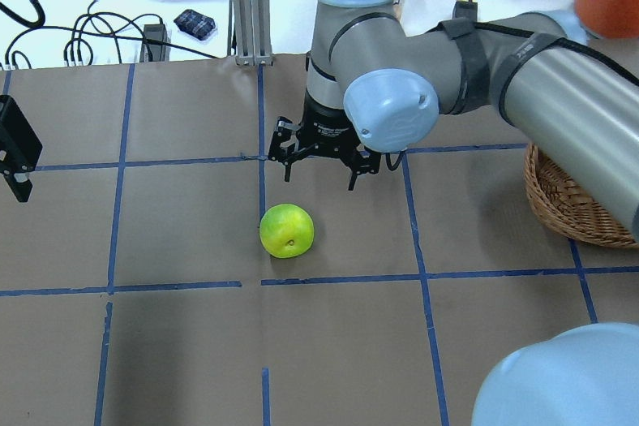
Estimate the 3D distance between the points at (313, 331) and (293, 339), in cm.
3.4
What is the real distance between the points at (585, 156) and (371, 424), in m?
0.475
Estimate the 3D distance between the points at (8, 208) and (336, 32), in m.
0.662
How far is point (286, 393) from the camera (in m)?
0.805
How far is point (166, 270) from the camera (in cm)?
90.4
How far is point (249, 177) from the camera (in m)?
0.965
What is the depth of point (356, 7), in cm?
53.2
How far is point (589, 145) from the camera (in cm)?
40.6
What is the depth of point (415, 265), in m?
0.882
